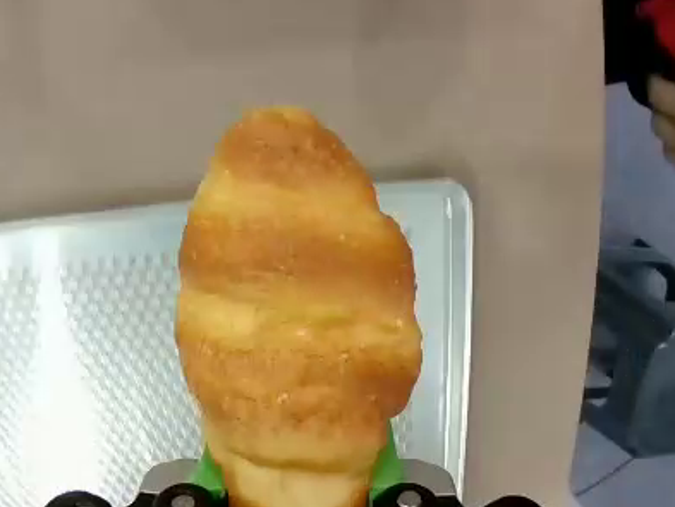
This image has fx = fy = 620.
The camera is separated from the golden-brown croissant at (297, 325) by 10.2 cm.
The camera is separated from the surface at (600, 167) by 32.2 cm.
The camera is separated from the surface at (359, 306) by 10.6 cm.
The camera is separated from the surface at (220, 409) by 10.3 cm.
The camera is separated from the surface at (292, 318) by 10.3 cm.
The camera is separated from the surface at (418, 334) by 11.6 cm.
